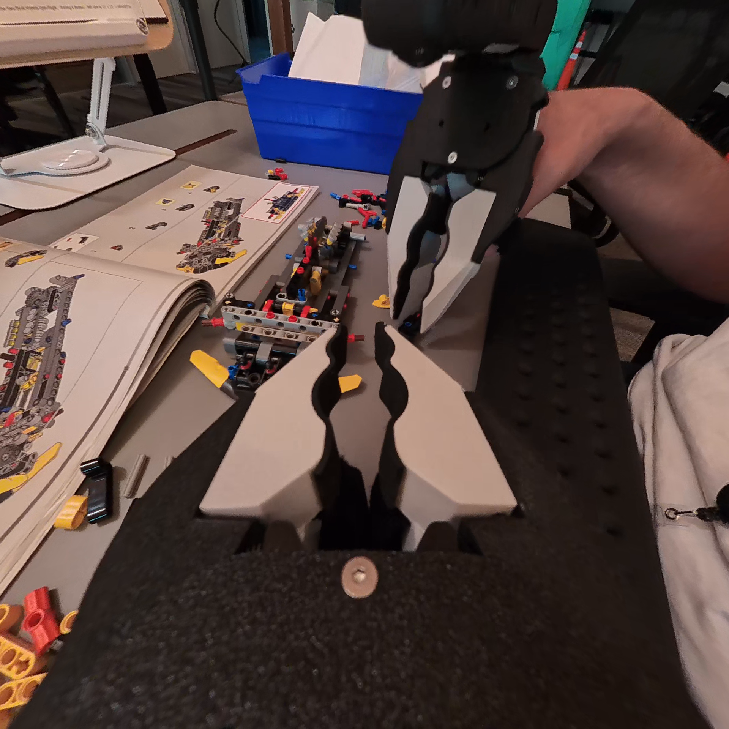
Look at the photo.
Query: Depth of the partly built lego chassis located at (292,300) from the viewer?
[A] 9.0 inches
[B] 12.9 inches
Result: [A] 9.0 inches
Query: How far off is the open instruction booklet located at (98,315) from whoever took this picture?
[A] 8.2 inches
[B] 14.8 inches
[C] 4.5 inches
Result: [A] 8.2 inches
Query: Would pixel (265,43) be farther from the viewpoint than the blue bin located at (327,118)?
[A] No
[B] Yes
Result: [B] Yes
Query: Distance from camera to pixel (403,631): does it exceed 1.1 inches?
[A] No
[B] Yes
Result: [B] Yes
